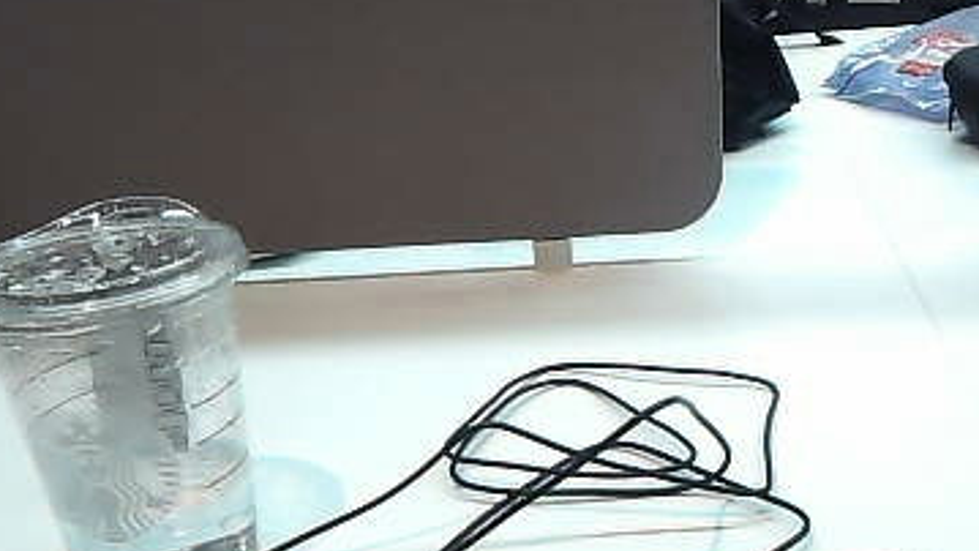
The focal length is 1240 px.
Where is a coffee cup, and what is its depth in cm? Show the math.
Pixel: (110, 402)
Edge pixels: (28, 448), (239, 345)
Span in the image = sqrt((239 - 28)^2 + (448 - 345)^2) = 235 px
True span: about 7.6 cm
Distance = focal length * true span / span in the image = 1240 * 7.6 / 235 = 40.1 cm
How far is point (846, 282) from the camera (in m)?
0.672
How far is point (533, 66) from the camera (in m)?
0.670
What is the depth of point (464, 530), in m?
0.469
